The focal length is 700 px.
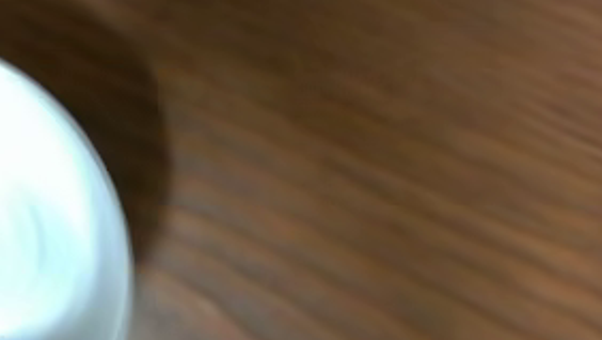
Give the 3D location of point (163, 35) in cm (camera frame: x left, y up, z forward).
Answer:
(4.3, 4.2, 21.2)

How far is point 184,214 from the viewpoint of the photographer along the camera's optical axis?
215 mm

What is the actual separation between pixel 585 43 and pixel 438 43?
0.149 ft

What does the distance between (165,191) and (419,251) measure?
82 mm

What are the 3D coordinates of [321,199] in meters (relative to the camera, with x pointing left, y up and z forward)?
(-0.005, -0.009, 0.223)

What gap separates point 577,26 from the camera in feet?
0.769

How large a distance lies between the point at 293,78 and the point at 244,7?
0.027 meters

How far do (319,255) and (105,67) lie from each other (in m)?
0.089

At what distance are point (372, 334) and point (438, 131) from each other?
67 millimetres

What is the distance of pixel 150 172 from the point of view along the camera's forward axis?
21.3 cm

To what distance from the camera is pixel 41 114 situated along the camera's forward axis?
7.63 inches

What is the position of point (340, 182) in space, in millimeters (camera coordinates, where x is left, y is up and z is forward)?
(-11, -4, 224)

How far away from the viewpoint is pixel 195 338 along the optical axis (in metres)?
0.218

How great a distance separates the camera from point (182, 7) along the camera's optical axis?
0.697 ft

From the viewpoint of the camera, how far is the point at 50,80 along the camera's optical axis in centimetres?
20.6

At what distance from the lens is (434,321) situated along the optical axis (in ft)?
0.760

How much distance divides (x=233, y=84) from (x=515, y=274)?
0.352ft

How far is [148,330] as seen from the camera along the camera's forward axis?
0.215 m
